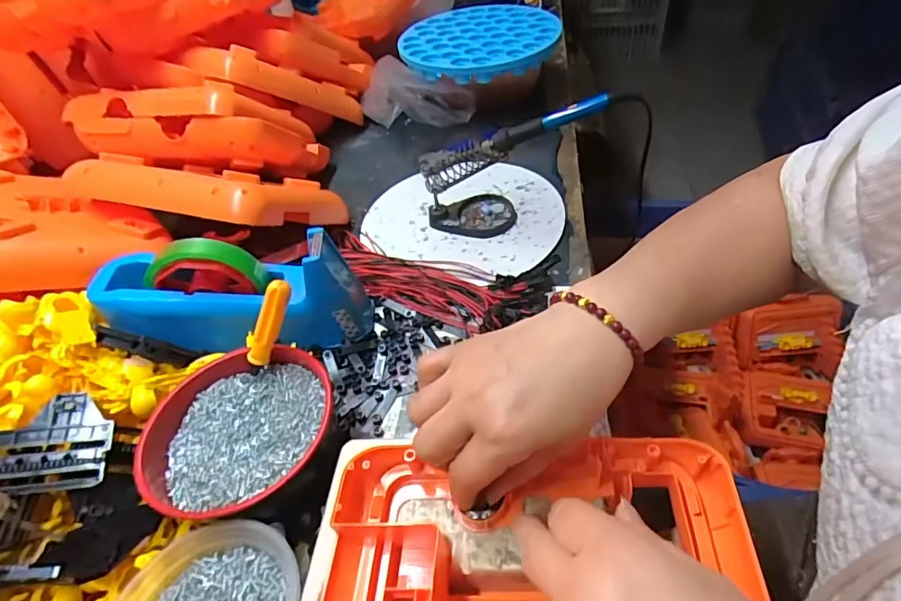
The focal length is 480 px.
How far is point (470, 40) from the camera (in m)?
0.673
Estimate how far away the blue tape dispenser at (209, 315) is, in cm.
41.4
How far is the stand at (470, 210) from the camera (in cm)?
53.1
